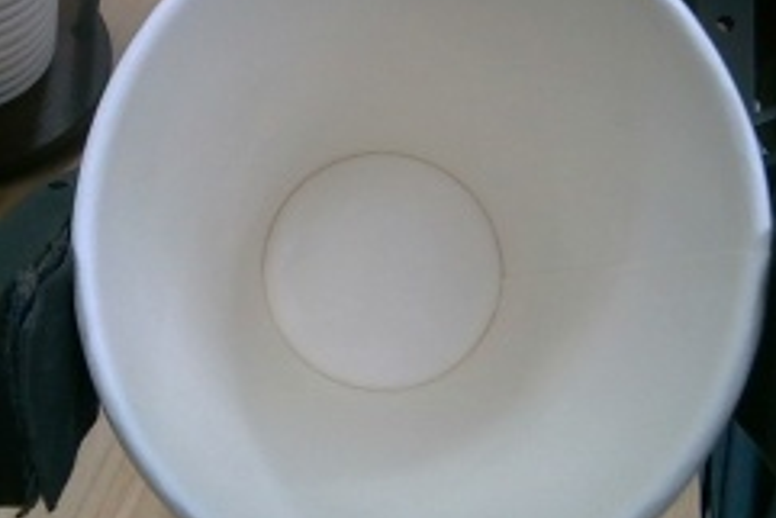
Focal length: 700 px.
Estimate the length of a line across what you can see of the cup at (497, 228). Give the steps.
Real span ~ 7.5 cm
Edges: (75, 228), (767, 228)
Apparent span = 767 - 75 = 692 px
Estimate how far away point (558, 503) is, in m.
0.07
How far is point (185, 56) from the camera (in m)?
0.08
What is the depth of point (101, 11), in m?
0.27
